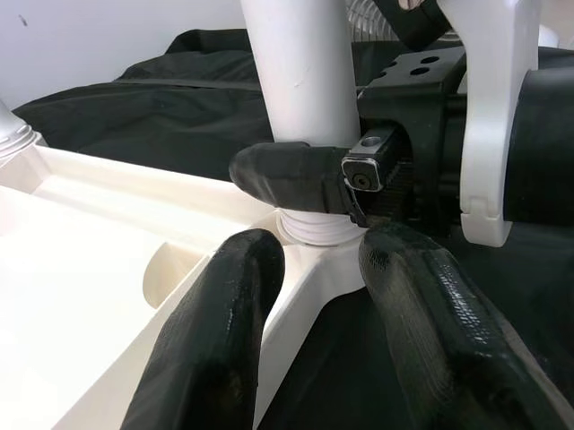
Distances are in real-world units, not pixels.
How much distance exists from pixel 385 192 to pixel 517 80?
0.05 m

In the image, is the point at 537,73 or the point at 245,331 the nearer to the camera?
the point at 245,331

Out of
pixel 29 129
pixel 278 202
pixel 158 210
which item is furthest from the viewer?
pixel 29 129

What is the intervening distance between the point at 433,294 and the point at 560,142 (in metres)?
0.06

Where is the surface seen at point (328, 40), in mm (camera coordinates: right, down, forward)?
(13, -59, 127)

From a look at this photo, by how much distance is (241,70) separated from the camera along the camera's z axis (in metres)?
0.51

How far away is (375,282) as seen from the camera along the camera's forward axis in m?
0.09

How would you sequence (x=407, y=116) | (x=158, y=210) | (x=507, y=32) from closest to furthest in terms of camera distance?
1. (x=507, y=32)
2. (x=407, y=116)
3. (x=158, y=210)

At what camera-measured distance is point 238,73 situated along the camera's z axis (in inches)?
19.96

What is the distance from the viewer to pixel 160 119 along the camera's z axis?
0.44m

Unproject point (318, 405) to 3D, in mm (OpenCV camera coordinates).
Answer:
(13, 88, 169)

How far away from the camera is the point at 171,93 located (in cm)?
47.9

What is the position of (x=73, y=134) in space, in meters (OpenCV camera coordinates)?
(-0.248, -0.090, 0.424)

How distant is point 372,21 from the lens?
0.47 m

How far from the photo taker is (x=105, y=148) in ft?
1.30

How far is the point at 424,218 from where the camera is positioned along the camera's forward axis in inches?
4.83

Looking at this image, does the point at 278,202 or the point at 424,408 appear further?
the point at 278,202

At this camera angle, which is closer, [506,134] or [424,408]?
[424,408]

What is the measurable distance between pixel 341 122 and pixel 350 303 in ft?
0.35

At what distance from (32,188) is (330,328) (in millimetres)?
289

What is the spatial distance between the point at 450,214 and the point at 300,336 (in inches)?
3.75

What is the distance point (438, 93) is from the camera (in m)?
0.10

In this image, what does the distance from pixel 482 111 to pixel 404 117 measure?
2.3 centimetres
